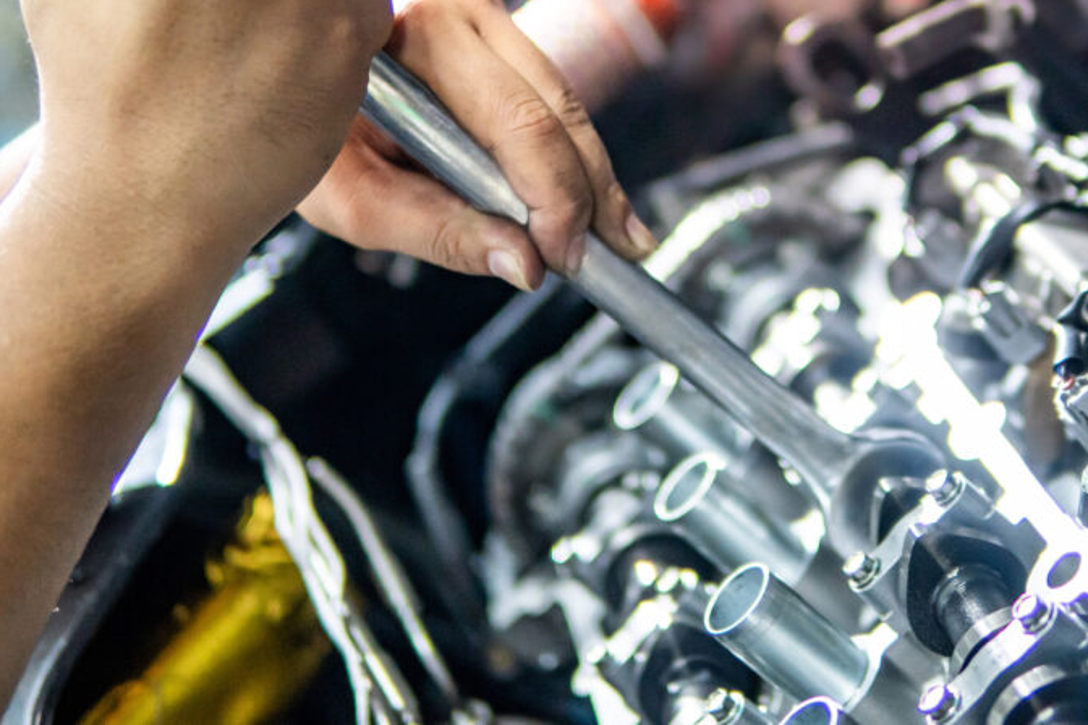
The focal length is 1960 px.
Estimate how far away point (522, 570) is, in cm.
76.6
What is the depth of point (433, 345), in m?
0.818
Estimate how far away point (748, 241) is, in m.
0.775
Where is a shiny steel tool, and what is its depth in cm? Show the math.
Position in the image: (651, 313)
Edge pixels: (368, 84), (875, 487)
Apparent size = sqrt((875 - 368)^2 + (487 - 84)^2) = 648 px
True size ≈ 20.0 cm
Depth = focal length * true size / apparent size = 1960 * 20.0 / 648 = 60.5 cm
